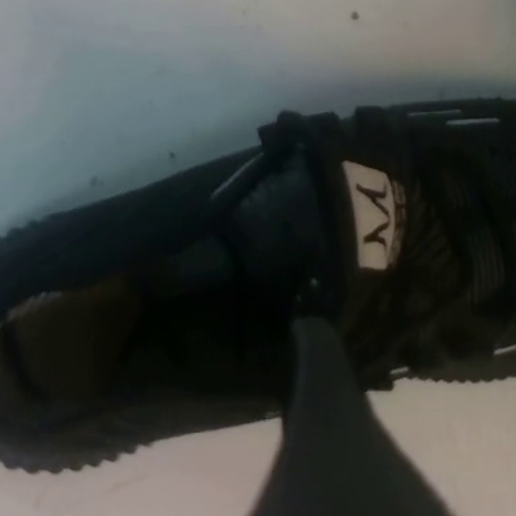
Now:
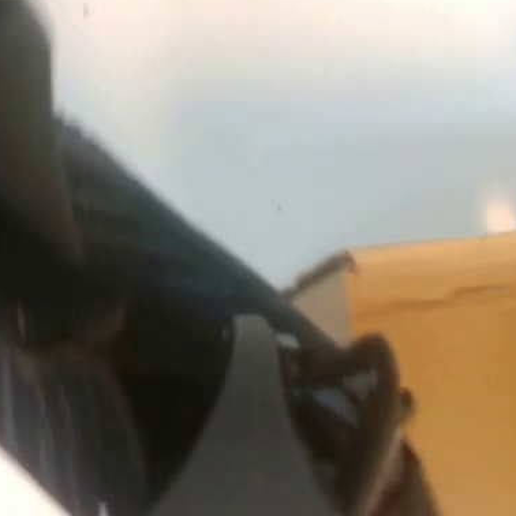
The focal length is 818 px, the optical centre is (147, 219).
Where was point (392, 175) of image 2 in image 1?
out of view
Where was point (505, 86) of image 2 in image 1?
out of view
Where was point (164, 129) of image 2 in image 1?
out of view
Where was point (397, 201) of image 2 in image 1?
out of view
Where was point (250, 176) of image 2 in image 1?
out of view
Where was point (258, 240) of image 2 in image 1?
out of view
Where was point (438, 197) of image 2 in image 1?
out of view
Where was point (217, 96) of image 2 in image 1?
out of view
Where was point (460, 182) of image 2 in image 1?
out of view
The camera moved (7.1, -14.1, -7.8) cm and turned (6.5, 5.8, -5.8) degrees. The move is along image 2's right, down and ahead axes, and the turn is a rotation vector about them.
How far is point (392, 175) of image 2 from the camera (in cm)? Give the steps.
Same point in image 1: out of view, so can't triangulate
Depth by eye ~ 51.3 cm
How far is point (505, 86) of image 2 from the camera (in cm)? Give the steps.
Same point in image 1: out of view, so can't triangulate
Depth by eye ~ 55.6 cm
